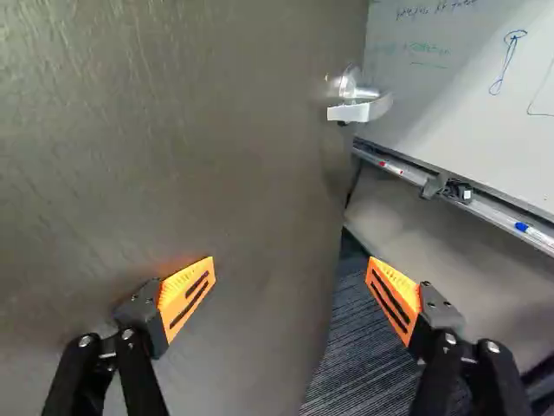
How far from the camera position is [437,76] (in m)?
0.665

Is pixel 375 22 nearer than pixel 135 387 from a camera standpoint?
No

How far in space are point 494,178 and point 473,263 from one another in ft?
1.368

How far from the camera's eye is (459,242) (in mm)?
869

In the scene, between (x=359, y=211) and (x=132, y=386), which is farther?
(x=359, y=211)

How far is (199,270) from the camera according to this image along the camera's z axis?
6.31 inches

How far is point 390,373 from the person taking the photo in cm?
84.9

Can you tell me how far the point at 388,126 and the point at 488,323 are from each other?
3.012ft

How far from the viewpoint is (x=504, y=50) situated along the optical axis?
0.490 m

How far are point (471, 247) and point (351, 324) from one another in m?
0.621

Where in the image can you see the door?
(200, 156)

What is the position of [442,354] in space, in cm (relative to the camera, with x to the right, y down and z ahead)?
(7.5, 6.5, 9.6)

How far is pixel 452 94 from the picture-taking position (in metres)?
0.639

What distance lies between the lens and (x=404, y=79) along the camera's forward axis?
78.0 cm

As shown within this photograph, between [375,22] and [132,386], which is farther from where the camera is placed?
[375,22]

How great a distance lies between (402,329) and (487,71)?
0.782 metres

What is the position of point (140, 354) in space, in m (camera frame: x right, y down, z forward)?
(-0.067, 0.064, 0.095)

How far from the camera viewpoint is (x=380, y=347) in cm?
93.0
